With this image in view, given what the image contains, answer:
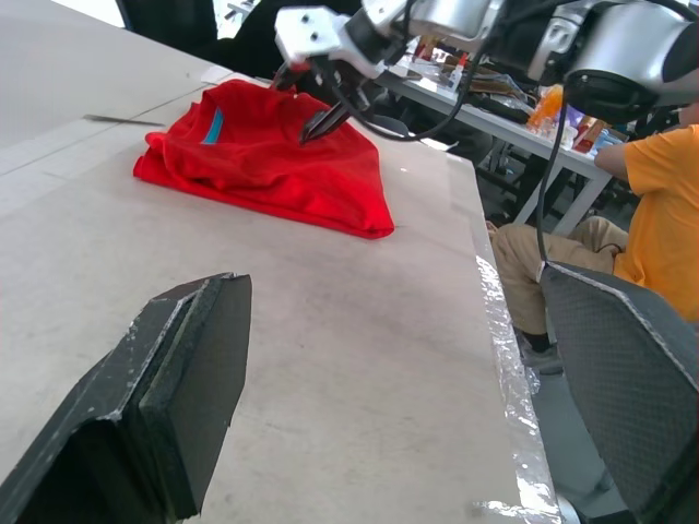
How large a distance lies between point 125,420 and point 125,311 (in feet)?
0.602

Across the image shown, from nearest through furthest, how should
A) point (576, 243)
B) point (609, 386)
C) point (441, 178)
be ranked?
point (609, 386)
point (441, 178)
point (576, 243)

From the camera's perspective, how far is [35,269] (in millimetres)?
220

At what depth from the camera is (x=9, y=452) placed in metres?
0.151

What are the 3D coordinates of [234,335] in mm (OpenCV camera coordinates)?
(-24, 15, 87)

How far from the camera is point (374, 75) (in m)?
0.383

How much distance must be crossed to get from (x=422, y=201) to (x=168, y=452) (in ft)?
1.379

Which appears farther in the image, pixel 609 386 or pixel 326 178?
pixel 326 178

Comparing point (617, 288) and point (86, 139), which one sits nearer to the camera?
point (617, 288)

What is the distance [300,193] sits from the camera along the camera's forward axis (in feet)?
1.103

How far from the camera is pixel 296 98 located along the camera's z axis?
16.91 inches

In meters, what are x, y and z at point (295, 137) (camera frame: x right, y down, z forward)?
(-0.055, -0.120, 0.419)

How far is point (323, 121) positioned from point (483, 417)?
11.41 inches

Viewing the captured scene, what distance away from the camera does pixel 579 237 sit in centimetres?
128.5

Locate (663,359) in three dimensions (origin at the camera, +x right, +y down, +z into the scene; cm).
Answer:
(4.4, 1.4, 6.0)

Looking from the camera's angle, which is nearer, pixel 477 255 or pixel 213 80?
pixel 477 255

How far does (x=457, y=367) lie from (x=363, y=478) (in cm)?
10.4

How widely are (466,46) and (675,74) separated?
0.142 meters

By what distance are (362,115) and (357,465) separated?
0.309 meters

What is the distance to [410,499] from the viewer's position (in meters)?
0.188

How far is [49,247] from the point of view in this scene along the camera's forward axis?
0.234m

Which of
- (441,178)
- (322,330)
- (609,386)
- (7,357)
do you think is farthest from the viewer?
(441,178)

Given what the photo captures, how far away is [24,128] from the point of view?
1.050 ft
